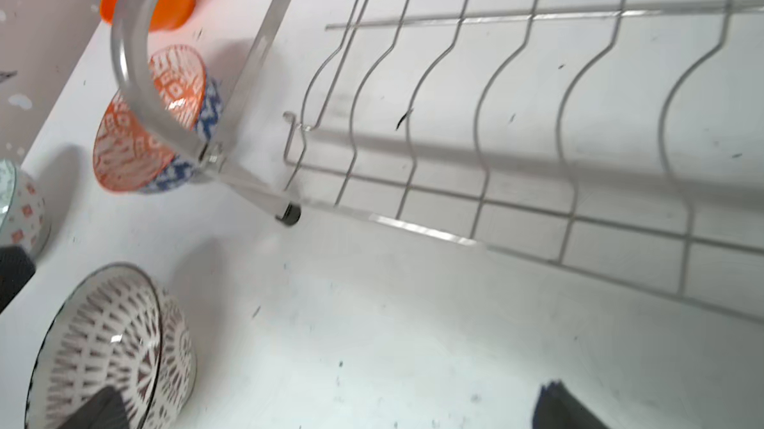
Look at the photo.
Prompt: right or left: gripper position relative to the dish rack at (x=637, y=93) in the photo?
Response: left

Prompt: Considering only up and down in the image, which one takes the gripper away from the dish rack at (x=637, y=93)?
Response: down

